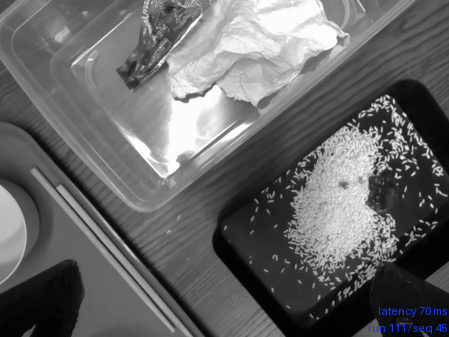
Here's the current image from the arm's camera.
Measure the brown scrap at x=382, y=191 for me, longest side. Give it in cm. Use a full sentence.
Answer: Physically, the brown scrap at x=382, y=191 is about 4.6 cm in length.
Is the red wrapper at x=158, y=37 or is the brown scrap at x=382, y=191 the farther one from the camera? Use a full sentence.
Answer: Out of the red wrapper at x=158, y=37 and the brown scrap at x=382, y=191, the one further from the camera is the brown scrap.
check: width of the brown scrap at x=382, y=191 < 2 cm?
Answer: No
